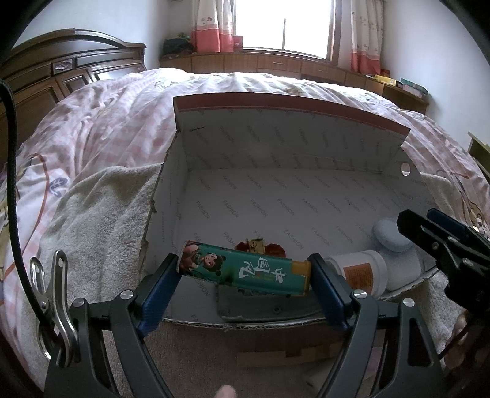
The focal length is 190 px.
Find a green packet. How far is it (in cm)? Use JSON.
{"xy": [259, 272], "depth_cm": 10.0}
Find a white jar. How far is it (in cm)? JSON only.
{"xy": [363, 270], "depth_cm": 10.1}
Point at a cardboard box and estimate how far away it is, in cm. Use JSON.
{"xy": [303, 174], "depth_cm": 21.3}
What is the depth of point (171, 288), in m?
0.093
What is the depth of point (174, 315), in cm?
11.5
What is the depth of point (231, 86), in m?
0.388
